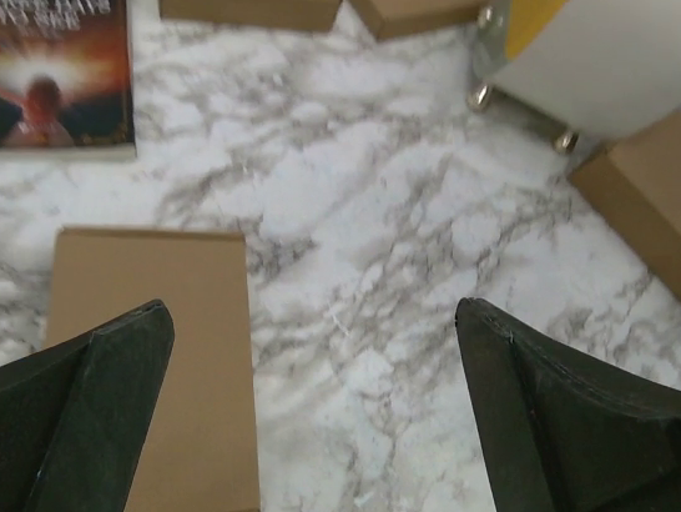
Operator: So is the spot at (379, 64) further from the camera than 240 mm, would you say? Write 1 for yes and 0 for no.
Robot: 1
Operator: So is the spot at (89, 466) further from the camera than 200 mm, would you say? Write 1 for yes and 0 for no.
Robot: 0
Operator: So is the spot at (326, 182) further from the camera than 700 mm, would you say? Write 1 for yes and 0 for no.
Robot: 0
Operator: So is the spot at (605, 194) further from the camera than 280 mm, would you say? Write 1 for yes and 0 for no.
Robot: 1
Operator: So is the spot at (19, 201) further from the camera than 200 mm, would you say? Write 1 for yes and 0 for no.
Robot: 1
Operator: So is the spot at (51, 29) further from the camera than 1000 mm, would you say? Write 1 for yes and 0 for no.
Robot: 0
